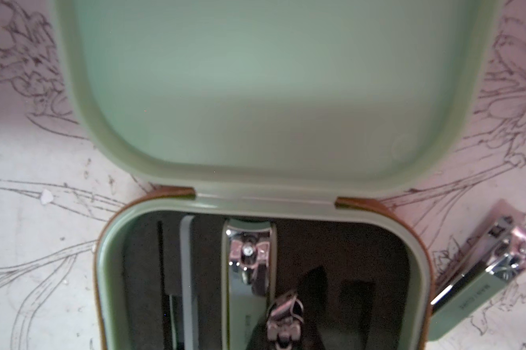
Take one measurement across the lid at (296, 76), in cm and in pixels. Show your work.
Actual span ≈ 13.7 cm
Opposite edges: (65, 76), (476, 76)
Apparent span = 476 - 65 = 411 px
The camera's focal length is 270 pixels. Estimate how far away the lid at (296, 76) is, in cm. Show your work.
Depth = focal length · actual span / apparent span = 270 · 13.7 / 411 = 9.0 cm
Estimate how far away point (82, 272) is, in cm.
10.9
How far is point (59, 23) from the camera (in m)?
0.087
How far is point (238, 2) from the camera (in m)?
0.082
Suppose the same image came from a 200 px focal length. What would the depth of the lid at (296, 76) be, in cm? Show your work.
Depth = focal length · actual span / apparent span = 200 · 13.7 / 411 = 6.7 cm
